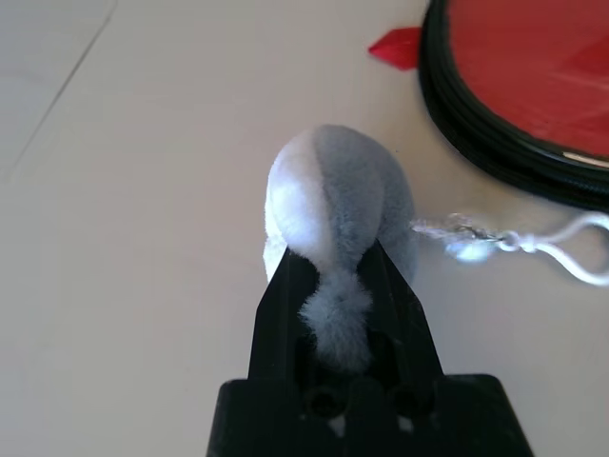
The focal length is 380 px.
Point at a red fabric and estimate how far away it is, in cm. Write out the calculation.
Position in the image: (396, 48)
Edge pixels: (368, 49), (418, 49)
Apparent size = 418 - 368 = 50 px
True size: about 2.7 cm
Depth = focal length * true size / apparent size = 380 * 2.7 / 50 = 20.5 cm
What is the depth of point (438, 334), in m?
0.149
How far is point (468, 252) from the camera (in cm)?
15.5
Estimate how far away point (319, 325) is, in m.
0.085
